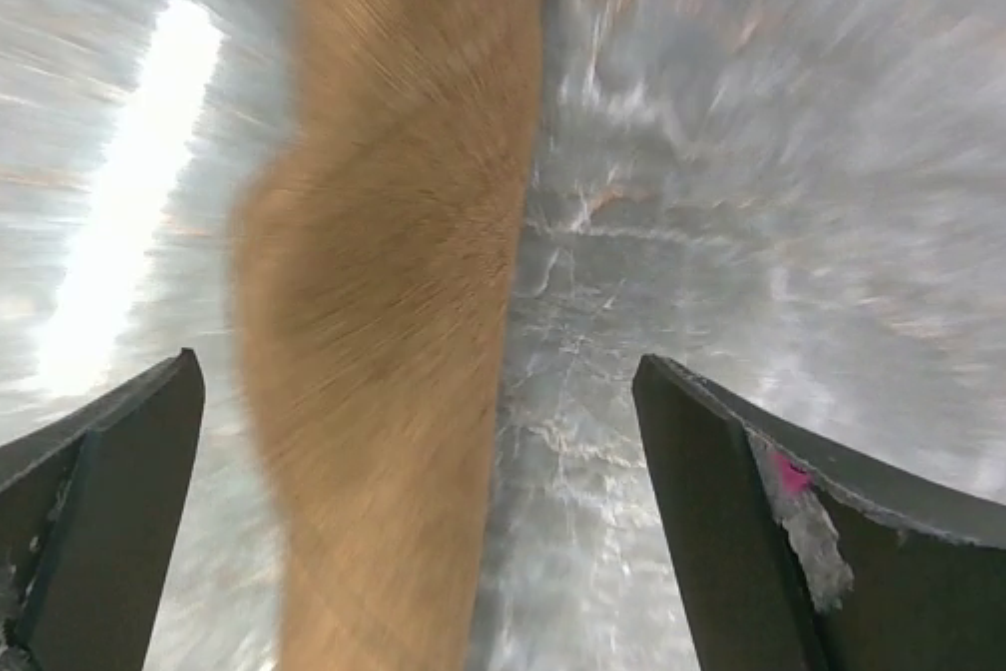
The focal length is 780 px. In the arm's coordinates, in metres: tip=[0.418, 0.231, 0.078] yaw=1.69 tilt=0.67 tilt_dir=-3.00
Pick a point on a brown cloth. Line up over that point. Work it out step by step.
Brown cloth: pixel (380, 228)
Spot straight below the gripper: (420, 333)
Offset right in the picture ≈ -0.008 m
Offset up in the picture ≈ 0.023 m
Picture right, in the arm's axes = (cos(yaw), sin(yaw)) = (cos(1.69), sin(1.69)) = (-0.119, 0.993)
Picture up, in the arm's axes = (-sin(yaw), cos(yaw)) = (-0.993, -0.119)
Move = offset right * picture right + offset up * picture up = -0.008 * (-0.119, 0.993) + 0.023 * (-0.993, -0.119) = (-0.022, -0.011) m
New position = tip + move = (0.418, 0.231) + (-0.022, -0.011) = (0.396, 0.220) m
Distance to move = sqrt((-0.022)^2 + (-0.011)^2) = 0.025 m
Lined up to begin with (within 0.02 m)? 0.025 >= 0.02, so no
